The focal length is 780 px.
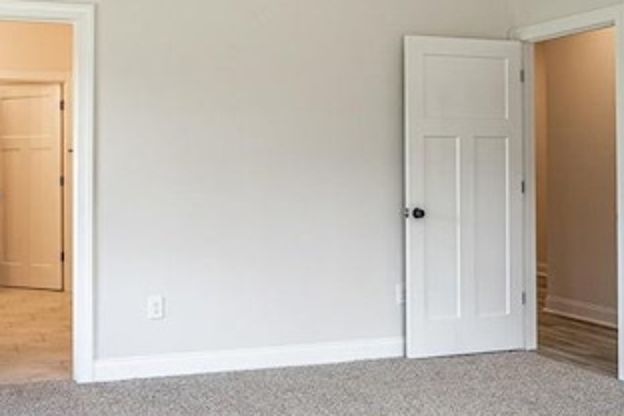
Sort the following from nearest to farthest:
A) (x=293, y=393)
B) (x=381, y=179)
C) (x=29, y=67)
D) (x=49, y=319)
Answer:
(x=293, y=393)
(x=381, y=179)
(x=49, y=319)
(x=29, y=67)

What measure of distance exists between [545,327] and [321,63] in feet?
8.45

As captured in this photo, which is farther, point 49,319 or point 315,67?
point 49,319

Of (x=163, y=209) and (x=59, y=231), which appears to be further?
(x=59, y=231)

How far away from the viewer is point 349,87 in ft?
14.7

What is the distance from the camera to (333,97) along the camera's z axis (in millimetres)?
4439

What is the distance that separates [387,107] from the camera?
4568 mm

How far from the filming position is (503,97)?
4759 millimetres

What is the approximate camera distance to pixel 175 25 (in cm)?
406

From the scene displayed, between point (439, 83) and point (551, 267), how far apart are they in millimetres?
2243

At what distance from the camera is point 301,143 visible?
172 inches

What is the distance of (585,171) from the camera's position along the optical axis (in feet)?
19.1

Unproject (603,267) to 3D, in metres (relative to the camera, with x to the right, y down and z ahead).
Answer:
(2.02, 0.40, 5.72)

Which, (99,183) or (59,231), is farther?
(59,231)

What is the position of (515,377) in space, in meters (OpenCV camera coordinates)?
(1.05, 0.87, 4.26)

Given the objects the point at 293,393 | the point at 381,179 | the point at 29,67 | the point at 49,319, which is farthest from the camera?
the point at 29,67

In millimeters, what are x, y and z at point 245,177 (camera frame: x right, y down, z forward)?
(-375, -173, 4260)

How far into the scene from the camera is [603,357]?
4809 mm

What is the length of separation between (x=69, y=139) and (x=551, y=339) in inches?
169

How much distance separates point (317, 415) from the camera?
355cm

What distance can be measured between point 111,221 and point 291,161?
3.47ft

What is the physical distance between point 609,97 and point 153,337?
3.61 metres

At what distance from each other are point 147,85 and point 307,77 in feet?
3.02
